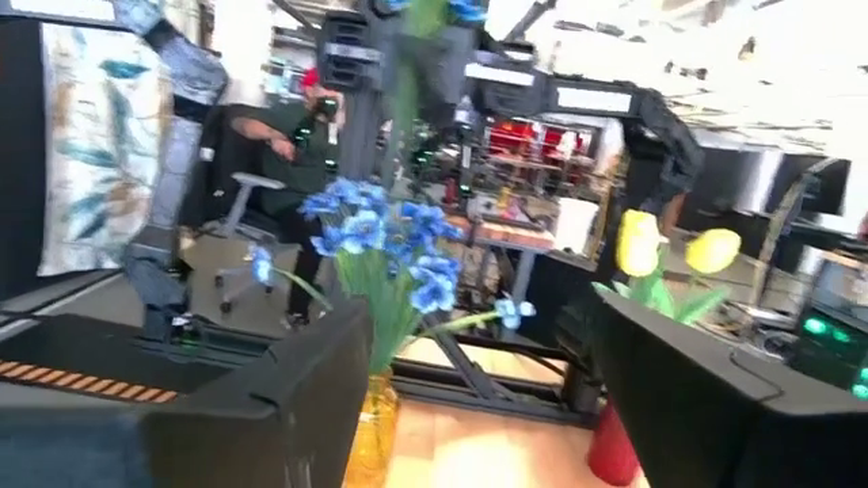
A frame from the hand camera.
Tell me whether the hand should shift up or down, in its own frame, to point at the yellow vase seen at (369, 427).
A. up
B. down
B
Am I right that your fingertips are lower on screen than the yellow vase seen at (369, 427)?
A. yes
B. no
B
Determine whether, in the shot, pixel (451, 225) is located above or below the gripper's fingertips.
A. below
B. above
B
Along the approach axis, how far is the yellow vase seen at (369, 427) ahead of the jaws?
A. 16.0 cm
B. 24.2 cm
B
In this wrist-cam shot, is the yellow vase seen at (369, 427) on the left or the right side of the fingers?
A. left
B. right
A
